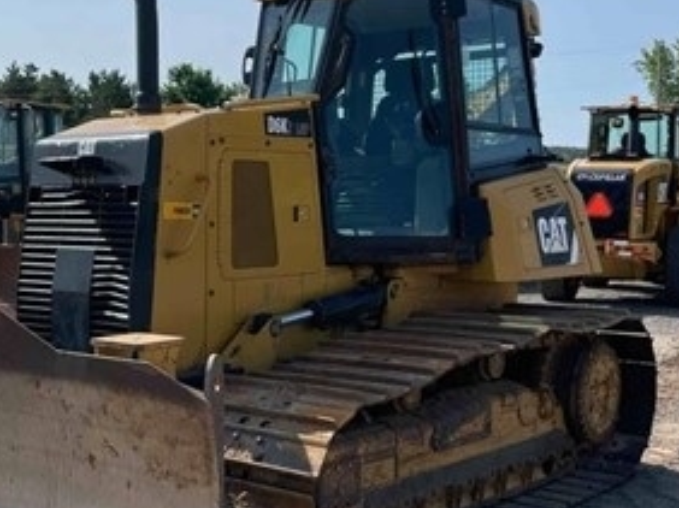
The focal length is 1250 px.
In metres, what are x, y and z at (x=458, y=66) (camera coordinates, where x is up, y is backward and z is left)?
(0.91, -6.23, -0.57)

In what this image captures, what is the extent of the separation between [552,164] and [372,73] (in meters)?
1.50

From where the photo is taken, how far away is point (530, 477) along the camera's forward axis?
6.32 m

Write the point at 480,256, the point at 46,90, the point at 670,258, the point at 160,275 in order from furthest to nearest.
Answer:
the point at 46,90 → the point at 670,258 → the point at 480,256 → the point at 160,275

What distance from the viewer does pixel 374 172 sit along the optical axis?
20.0 ft

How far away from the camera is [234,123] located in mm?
5384

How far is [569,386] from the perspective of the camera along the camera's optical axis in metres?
6.61

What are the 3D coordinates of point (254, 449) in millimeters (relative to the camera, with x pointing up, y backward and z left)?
(-720, -4579, 314)

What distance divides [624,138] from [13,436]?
14.5 m

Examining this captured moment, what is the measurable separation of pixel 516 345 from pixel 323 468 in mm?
1675

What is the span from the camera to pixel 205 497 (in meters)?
3.78

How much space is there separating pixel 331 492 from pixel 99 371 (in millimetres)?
1112

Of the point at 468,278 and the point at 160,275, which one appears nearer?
the point at 160,275

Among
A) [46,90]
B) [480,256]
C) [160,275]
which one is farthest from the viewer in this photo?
[46,90]

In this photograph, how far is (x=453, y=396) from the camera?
5.73m

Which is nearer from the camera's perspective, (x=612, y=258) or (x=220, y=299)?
(x=220, y=299)

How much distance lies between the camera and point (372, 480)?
16.3 ft

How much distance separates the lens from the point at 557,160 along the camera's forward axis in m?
7.19

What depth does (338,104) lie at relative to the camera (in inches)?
235

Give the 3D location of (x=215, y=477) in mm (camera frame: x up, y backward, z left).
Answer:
(-675, -3725, 372)

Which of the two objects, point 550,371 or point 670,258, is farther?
point 670,258

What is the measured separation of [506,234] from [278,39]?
1.50 m
